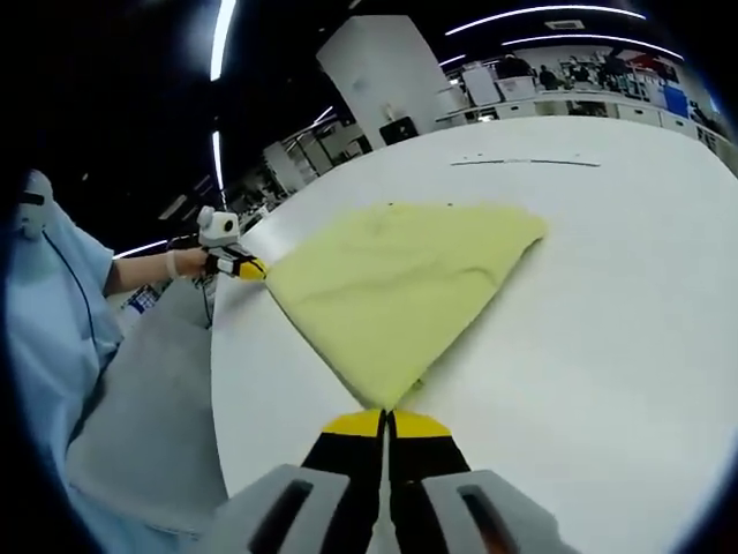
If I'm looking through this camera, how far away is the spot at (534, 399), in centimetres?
Close to 9.9 centimetres.

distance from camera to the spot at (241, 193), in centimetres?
The spot at (241, 193) sits about 450.0 centimetres away.

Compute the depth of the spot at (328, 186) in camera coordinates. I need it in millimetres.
It's roughly 981 millimetres from the lens.

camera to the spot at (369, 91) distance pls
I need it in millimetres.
Maybe 2100 millimetres.

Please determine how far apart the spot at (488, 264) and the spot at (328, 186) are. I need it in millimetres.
I'd say 982 millimetres.

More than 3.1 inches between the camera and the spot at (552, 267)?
yes

